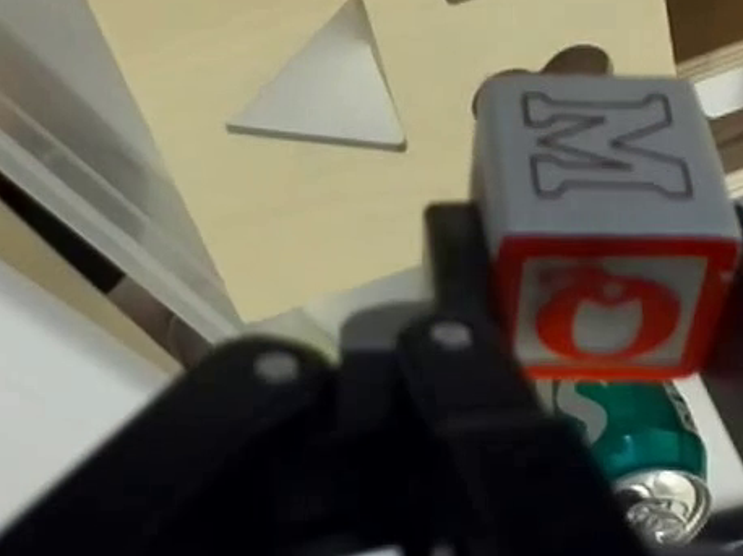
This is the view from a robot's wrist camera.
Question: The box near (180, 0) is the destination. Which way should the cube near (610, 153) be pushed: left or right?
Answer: left

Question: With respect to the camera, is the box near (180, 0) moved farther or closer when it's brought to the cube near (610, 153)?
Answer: closer

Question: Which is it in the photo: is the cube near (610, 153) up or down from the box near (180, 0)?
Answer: down

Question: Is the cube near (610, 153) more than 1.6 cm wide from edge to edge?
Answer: yes

